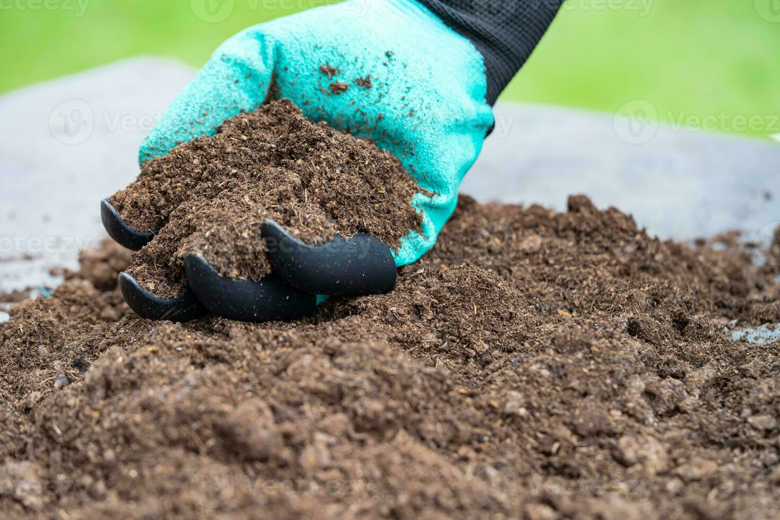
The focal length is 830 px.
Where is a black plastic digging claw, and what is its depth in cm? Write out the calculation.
Position in the image: (331, 263)
Edge pixels: (267, 252), (396, 274)
Apparent span = √((396 − 267)² + (274 − 252)²) = 131 px
Actual span ≈ 5.5 cm
Distance = focal length × actual span ÷ apparent span = 830 × 5.5 ÷ 131 = 34.8 cm
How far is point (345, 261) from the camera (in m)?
0.350
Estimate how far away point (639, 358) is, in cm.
33.2
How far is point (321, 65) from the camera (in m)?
0.409
